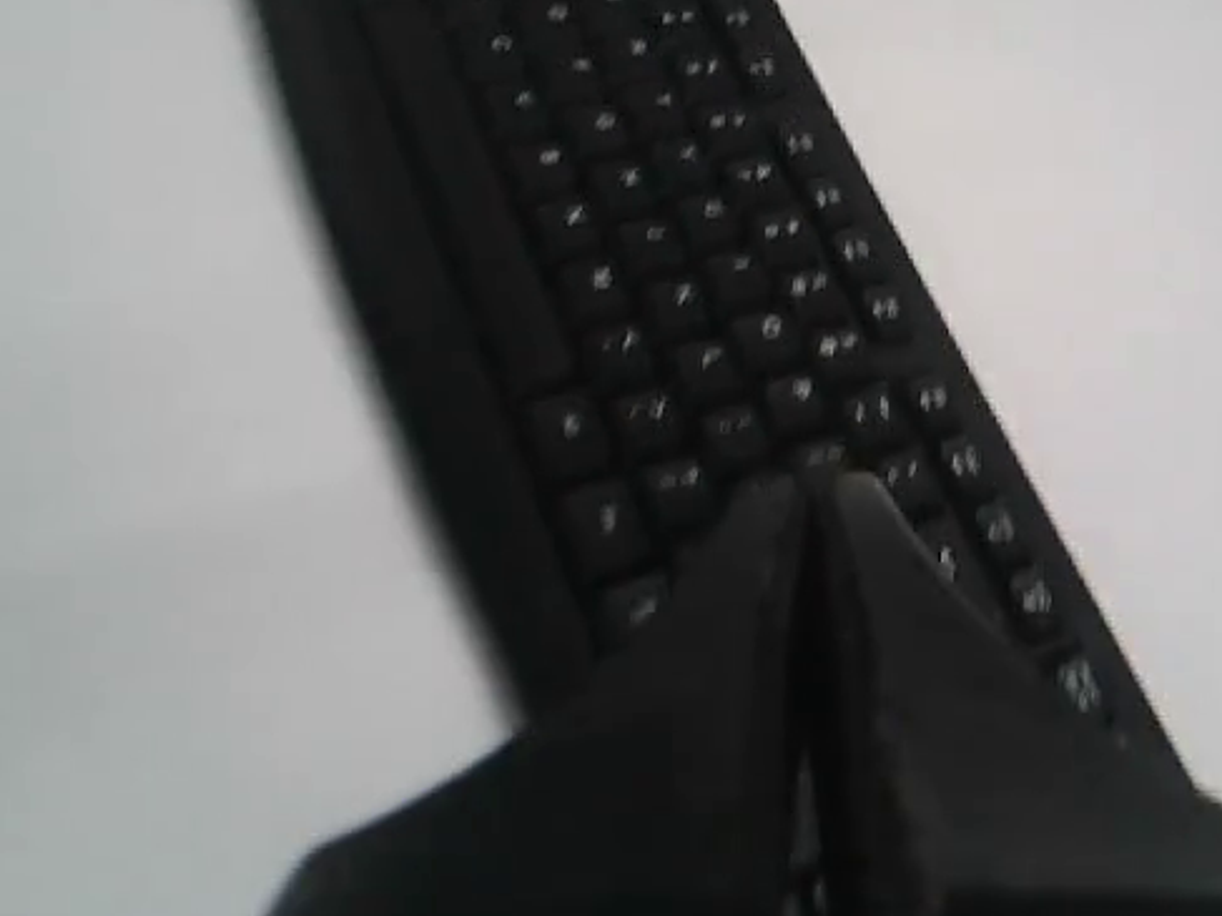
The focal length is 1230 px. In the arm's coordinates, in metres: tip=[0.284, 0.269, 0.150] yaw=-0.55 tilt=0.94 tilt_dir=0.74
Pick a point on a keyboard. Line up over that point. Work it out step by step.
Keyboard: at (638, 294)
Going straight down, the gripper lands at: (483, 829)
Gap right in the picture ≈ 0.018 m
Gap up in the picture ≈ 0.120 m
Picture right, in the arm's axes = (cos(yaw), sin(yaw)) = (cos(-0.55), sin(-0.55)) = (0.853, -0.523)
Picture up, in the arm's axes = (-sin(yaw), cos(yaw)) = (0.523, 0.853)
Move = gap right × picture right + gap up × picture up = 0.018 × (0.853, -0.523) + 0.120 × (0.523, 0.853) = (0.078, 0.093) m
Target = tip + move = (0.284, 0.269) + (0.078, 0.093) = (0.362, 0.362) m
Length of the move = √(0.078² + 0.093²) = 0.121 m
Lined up to begin with (within 0.02 m)? 0.121 ≥ 0.02, so no
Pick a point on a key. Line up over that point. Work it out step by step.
Key: at (600, 530)
Going straight down, the gripper lands at: (483, 829)
Gap right in the picture ≈ 0.013 m
Gap up in the picture ≈ 0.059 m
Picture right, in the arm's axes = (cos(yaw), sin(yaw)) = (cos(-0.55), sin(-0.55)) = (0.853, -0.523)
Picture up, in the arm's axes = (-sin(yaw), cos(yaw)) = (0.523, 0.853)
Move = gap right × picture right + gap up × picture up = 0.013 × (0.853, -0.523) + 0.059 × (0.523, 0.853) = (0.042, 0.044) m
Target = tip + move = (0.284, 0.269) + (0.042, 0.044) = (0.326, 0.313) m
Length of the move = √(0.042² + 0.044²) = 0.061 m
Lined up to begin with (within 0.02 m)? 0.061 ≥ 0.02, so no
